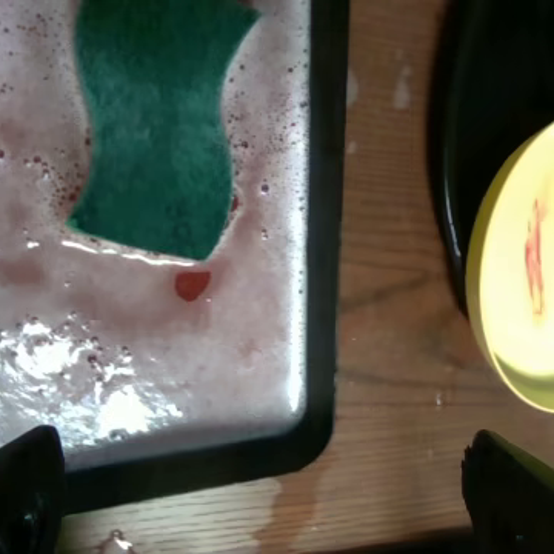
With respect to the picture, does the green sponge head down or up to reach the black tray @ 119,483?
Answer:
down
In this frame, does nudging the gripper right put more distance between it and the black tray @ 119,483? Reply YES or NO.
Answer:
YES.
Quick one: left or right to line the gripper up with the green sponge?
Answer:
left
Does a forward move of 0.073 m leave the gripper's fingertips short of the green sponge? Reply YES or NO.
Answer:
YES.
